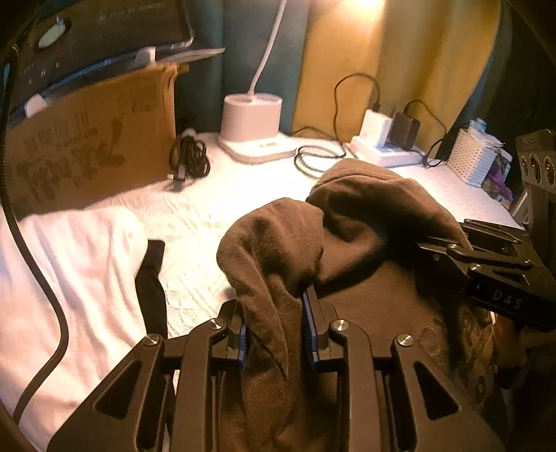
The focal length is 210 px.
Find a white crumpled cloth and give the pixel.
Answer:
(76, 278)

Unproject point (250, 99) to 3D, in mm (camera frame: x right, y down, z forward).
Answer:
(-36, -188, 267)

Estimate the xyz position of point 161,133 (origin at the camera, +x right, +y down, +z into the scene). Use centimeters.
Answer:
(-11.7, -9.9, 18.1)

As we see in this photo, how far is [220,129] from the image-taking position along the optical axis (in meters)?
0.316

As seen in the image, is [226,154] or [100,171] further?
[226,154]

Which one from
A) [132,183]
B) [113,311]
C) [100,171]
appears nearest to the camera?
[113,311]

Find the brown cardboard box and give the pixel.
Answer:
[90,146]

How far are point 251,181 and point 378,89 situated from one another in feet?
0.910

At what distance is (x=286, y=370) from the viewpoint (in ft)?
0.248

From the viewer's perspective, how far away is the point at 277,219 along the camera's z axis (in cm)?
10.6

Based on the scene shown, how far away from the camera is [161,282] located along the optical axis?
14.1 centimetres

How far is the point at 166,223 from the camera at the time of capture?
179 mm

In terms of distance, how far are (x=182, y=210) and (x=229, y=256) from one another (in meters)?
0.128

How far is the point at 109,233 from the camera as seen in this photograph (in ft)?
0.381

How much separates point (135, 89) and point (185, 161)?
105mm

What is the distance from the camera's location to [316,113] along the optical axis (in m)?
0.330

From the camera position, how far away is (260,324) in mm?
79

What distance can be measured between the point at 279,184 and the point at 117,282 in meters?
0.195

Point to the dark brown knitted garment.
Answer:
(365, 223)

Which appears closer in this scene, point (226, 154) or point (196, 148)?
point (196, 148)
